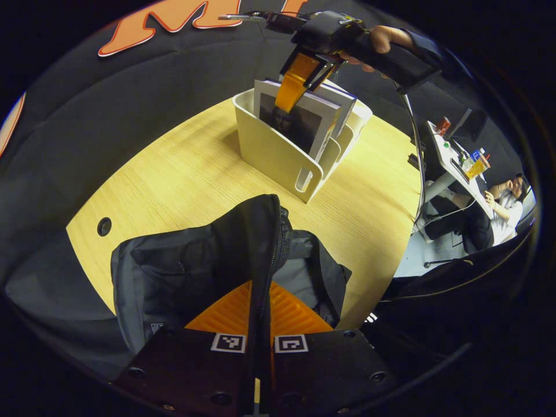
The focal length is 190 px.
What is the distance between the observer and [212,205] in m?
0.382

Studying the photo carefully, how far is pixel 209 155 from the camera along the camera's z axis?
0.435m

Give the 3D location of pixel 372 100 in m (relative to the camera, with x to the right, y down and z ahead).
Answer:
(0.588, -0.729, 0.830)

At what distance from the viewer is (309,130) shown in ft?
0.931

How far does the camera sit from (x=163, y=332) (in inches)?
2.16

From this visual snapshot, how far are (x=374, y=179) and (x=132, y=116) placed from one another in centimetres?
68.0

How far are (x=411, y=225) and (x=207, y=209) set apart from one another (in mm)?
555

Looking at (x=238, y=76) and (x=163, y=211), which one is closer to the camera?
(x=163, y=211)

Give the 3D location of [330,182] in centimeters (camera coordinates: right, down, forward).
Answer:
(13.6, -7.4, 45.6)

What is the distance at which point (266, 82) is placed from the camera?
248mm

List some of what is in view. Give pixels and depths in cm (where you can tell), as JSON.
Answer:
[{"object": "person", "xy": [505, 208]}, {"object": "white bookshelf", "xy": [274, 153], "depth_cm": 34.3}, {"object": "wooden table", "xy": [167, 174], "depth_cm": 39.7}]

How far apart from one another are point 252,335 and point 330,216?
370 millimetres

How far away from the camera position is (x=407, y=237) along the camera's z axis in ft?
1.396

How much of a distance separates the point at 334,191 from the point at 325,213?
0.073m

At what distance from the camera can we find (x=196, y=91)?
0.396 metres

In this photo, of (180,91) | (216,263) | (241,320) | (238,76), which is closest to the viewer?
(241,320)

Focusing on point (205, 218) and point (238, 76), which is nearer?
point (205, 218)

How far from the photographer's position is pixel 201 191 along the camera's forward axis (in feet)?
1.287
